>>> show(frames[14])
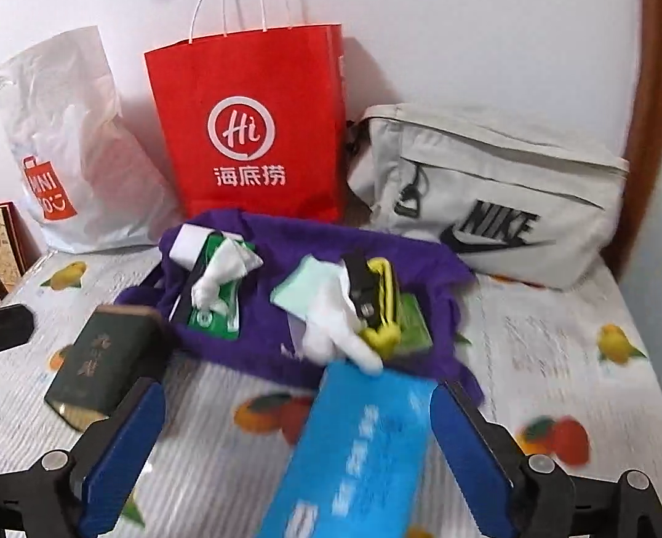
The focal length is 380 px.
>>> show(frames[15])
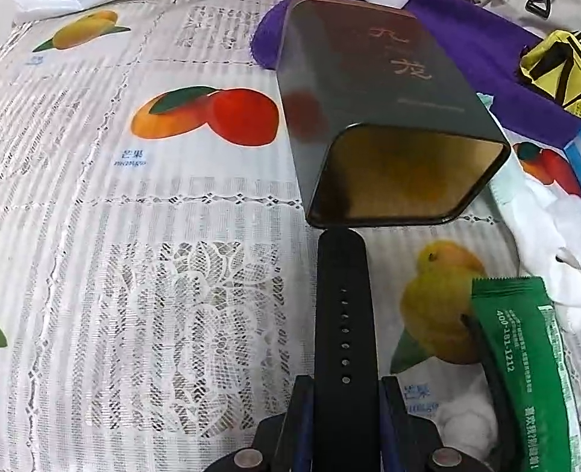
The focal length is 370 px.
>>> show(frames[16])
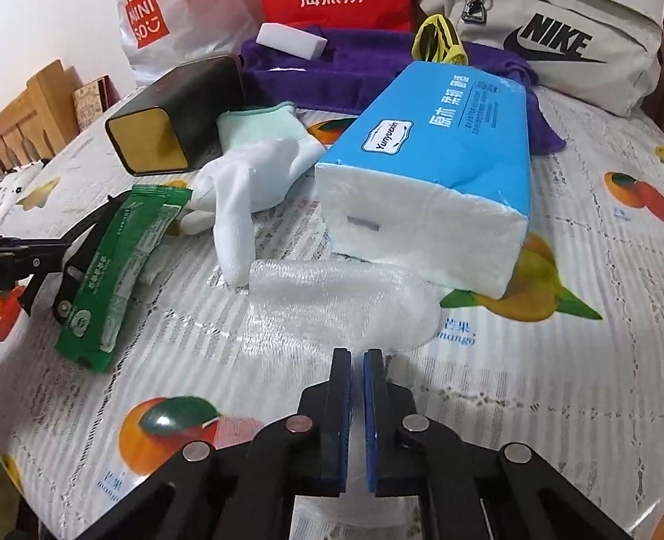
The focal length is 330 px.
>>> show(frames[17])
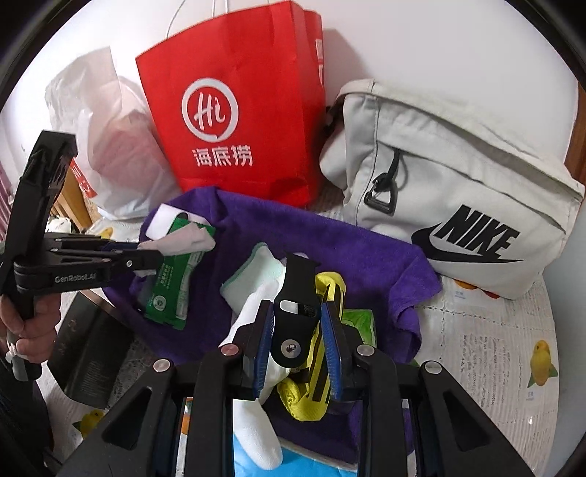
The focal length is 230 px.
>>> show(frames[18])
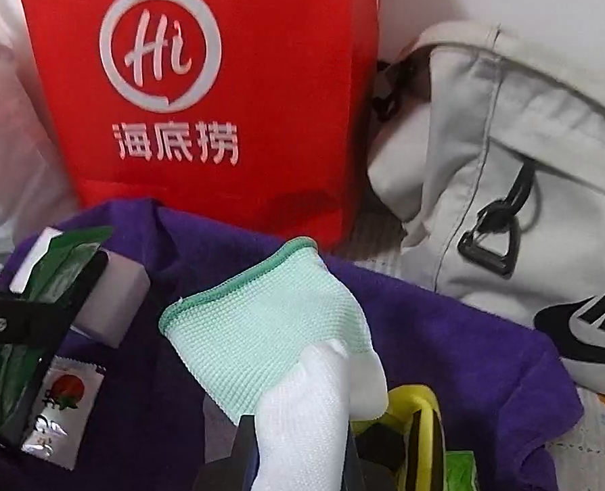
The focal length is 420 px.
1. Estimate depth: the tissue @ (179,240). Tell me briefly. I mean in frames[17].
The depth is 20.8 centimeters.
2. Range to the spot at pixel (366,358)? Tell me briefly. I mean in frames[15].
Somewhere near 11.5 centimeters.
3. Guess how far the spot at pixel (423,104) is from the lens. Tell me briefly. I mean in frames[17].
14.1 centimeters.
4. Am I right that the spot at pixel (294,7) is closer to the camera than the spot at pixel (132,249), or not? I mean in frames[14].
Yep
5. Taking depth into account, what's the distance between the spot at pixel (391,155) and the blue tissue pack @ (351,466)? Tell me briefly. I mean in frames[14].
Around 33.9 centimeters, point to point.
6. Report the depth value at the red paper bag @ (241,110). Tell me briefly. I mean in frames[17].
21.0 centimeters.
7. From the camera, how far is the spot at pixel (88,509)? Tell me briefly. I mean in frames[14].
5.6 centimeters, roughly.
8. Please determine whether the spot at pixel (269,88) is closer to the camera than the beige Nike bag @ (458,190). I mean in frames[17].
Nope
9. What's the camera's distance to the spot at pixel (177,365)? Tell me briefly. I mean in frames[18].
It's roughly 22.3 centimeters from the lens.
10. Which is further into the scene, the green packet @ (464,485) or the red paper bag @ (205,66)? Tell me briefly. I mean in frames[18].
Looks like the red paper bag.
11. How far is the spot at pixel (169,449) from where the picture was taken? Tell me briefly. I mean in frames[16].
11.2 centimeters, roughly.
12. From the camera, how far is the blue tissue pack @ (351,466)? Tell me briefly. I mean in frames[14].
I'd estimate 21.2 centimeters.
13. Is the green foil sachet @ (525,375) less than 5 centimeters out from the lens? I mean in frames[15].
Nope
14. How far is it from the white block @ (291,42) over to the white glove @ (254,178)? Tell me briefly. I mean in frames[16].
roughly 29.3 centimeters
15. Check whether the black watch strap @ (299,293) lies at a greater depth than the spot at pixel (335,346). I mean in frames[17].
Yep
